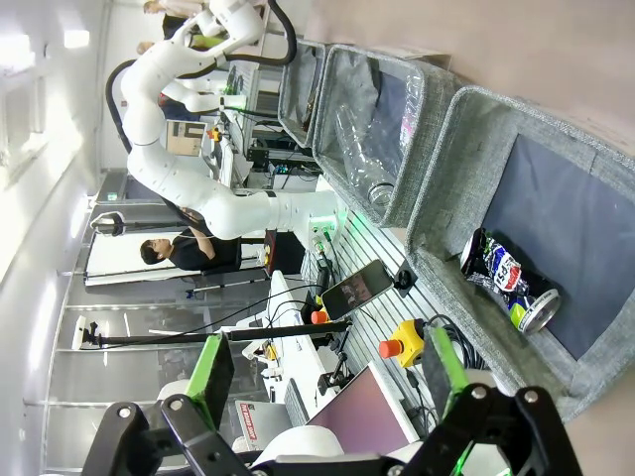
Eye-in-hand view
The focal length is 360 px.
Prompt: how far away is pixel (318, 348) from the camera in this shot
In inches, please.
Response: About 43.2 inches.

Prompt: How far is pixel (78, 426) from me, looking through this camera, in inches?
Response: That's 85.5 inches.

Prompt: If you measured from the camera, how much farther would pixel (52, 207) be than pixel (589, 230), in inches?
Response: My estimate is 109.8 inches.

